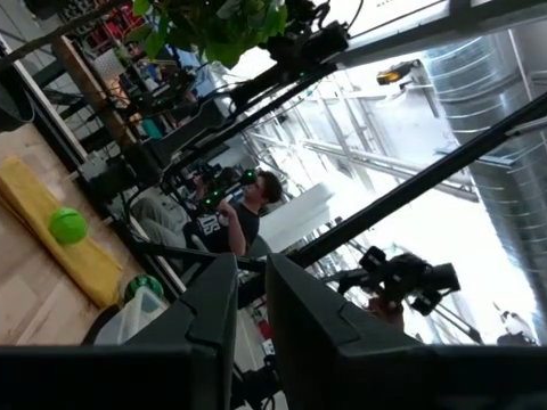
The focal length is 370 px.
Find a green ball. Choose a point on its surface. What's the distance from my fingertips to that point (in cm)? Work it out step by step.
Where the fingertips would meet: pixel (258, 273), depth ≈ 11.0 cm
Green ball: pixel (67, 223), depth ≈ 49.7 cm
Forward = object depth - fingertip depth = 49.7 - 11.0 = 38.7 cm
Right of the fingertips ≈ -22.1 cm
Down from the fingertips ≈ 0.1 cm
Total distance = √(forward² + right² + down²) = √(38.7² + (-22.1)² + 0.1²) = 44.6 cm
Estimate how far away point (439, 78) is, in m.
2.498
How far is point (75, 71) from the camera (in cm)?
169.0
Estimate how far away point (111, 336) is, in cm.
42.0
